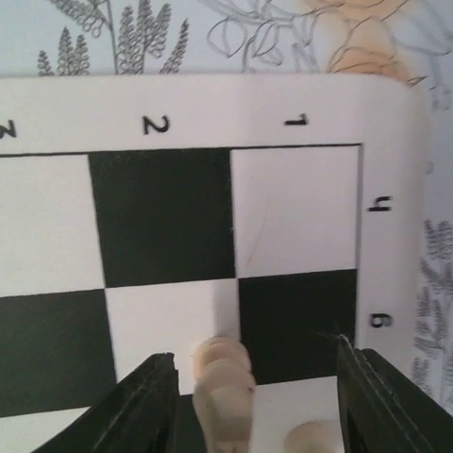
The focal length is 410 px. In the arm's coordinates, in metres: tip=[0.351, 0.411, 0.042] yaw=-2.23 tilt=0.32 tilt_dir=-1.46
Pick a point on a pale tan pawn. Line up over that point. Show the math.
Pale tan pawn: pixel (225, 377)
Spot straight below the gripper: (245, 322)
Error right in the image ≈ -0.010 m
Error up in the image ≈ -0.004 m
Image right, in the arm's axes = (cos(yaw), sin(yaw)) = (cos(-2.23), sin(-2.23)) = (-0.612, -0.790)
Image up, in the arm's axes = (-sin(yaw), cos(yaw)) = (0.790, -0.612)
Move = error right × image right + error up × image up = -0.010 × (-0.612, -0.790) + (-0.004) × (0.790, -0.612) = (0.003, 0.010) m
Target = tip + move = (0.351, 0.411) + (0.003, 0.010) = (0.354, 0.421) m
Length of the move = √(0.003² + 0.010²) = 0.010 m
Lined up before moving (within 0.02 m)? 0.010 < 0.02, so yes
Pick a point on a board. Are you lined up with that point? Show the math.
Board: pixel (108, 219)
Spot straight below the gripper: (245, 322)
Error right in the image ≈ -0.037 m
Error up in the image ≈ 0.033 m
Image right, in the arm's axes = (cos(yaw), sin(yaw)) = (cos(-2.23), sin(-2.23)) = (-0.612, -0.790)
Image up, in the arm's axes = (-sin(yaw), cos(yaw)) = (0.790, -0.612)
Move = error right × image right + error up × image up = -0.037 × (-0.612, -0.790) + 0.033 × (0.790, -0.612) = (0.049, 0.009) m
Target = tip + move = (0.351, 0.411) + (0.049, 0.009) = (0.400, 0.420) m
Length of the move = √(0.049² + 0.009²) = 0.050 m
Lined up (within 0.02 m)? 0.050 ≥ 0.02, so no
